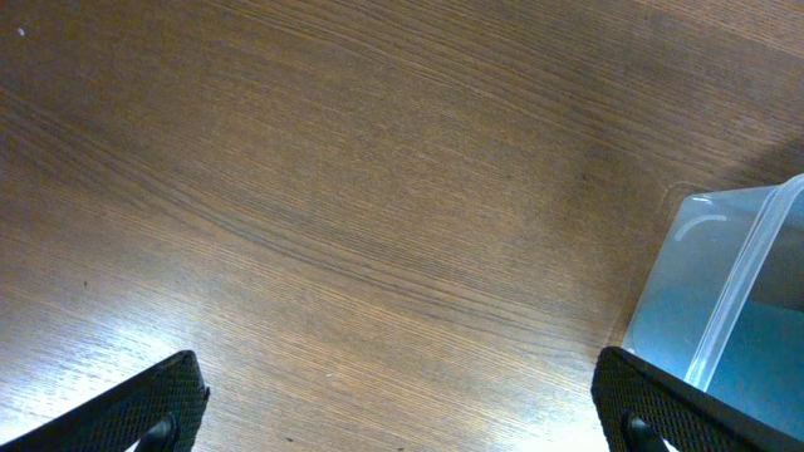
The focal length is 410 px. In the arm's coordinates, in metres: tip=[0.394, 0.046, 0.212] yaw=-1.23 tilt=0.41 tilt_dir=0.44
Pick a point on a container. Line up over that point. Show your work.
Container: pixel (716, 328)
Where the gripper would land: (412, 257)
Gap right in the picture ≈ 0.152 m
Gap up in the picture ≈ -0.019 m
Picture right, in the arm's axes = (cos(yaw), sin(yaw)) = (cos(-1.23), sin(-1.23)) = (0.334, -0.942)
Picture up, in the arm's axes = (-sin(yaw), cos(yaw)) = (0.942, 0.334)
Move = gap right × picture right + gap up × picture up = 0.152 × (0.334, -0.942) + (-0.019) × (0.942, 0.334) = (0.033, -0.150) m
Target = tip + move = (0.394, 0.046) + (0.033, -0.150) = (0.427, -0.104) m
Distance to move = √(0.033² + (-0.150)²) = 0.154 m
Lined up to begin with (within 0.02 m)? 0.154 ≥ 0.02, so no
